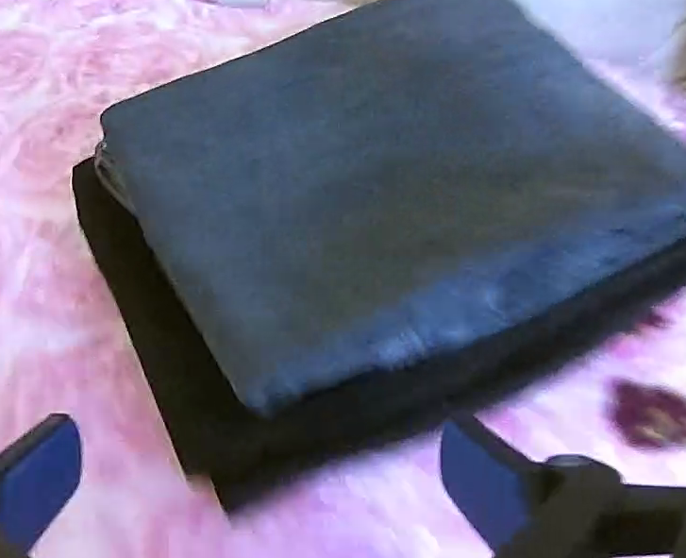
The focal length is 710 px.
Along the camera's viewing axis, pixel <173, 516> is 36.0 centimeters out.
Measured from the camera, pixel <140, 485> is 37.0 centimeters away.
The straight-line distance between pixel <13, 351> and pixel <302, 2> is 37.4 centimeters.
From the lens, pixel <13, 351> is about 42.3 centimeters away.
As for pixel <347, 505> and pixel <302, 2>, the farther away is pixel <302, 2>.
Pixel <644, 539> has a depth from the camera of 8.8 centimeters.
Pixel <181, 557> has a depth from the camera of 34.6 centimeters.
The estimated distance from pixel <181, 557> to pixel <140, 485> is 4.9 centimeters.
